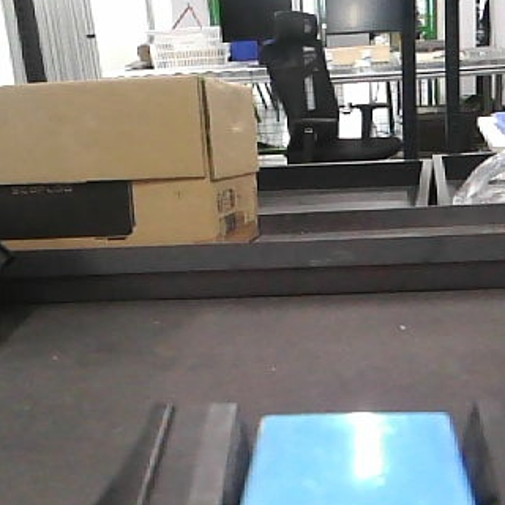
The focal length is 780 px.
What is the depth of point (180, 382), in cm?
79.6
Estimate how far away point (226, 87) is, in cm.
105.4
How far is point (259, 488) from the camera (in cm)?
9.4
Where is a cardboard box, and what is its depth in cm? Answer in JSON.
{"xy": [119, 161], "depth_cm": 99.2}
